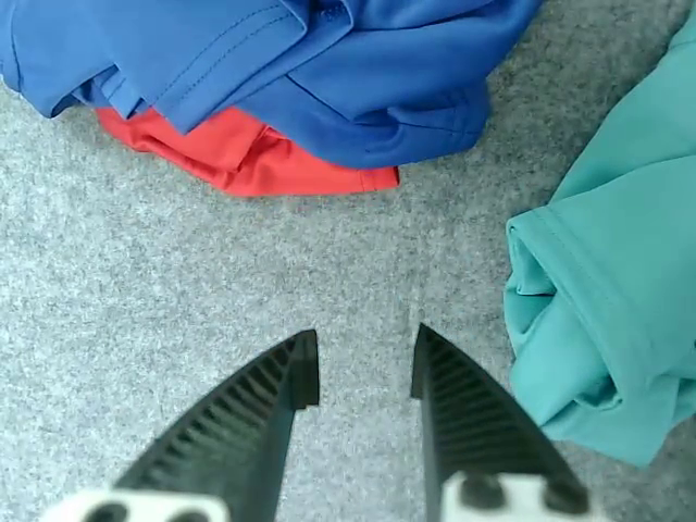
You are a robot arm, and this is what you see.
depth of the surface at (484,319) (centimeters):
24.6
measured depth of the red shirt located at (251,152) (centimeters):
23.6
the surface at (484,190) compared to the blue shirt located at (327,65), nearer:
blue shirt located at (327,65)
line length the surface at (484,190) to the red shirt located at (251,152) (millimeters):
114
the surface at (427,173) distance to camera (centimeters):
24.2
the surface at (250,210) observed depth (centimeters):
25.6
